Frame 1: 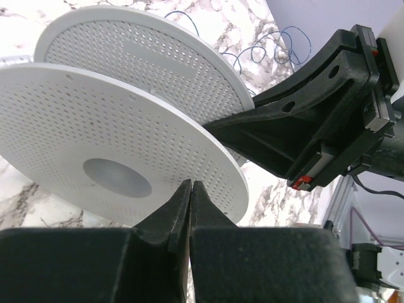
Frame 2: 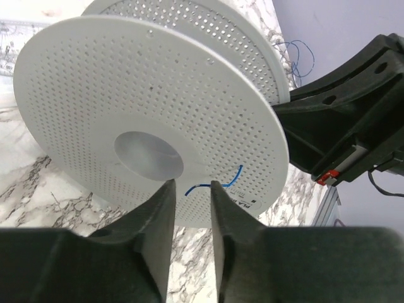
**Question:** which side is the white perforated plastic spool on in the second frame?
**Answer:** left

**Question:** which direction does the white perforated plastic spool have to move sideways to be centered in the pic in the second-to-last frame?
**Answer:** right

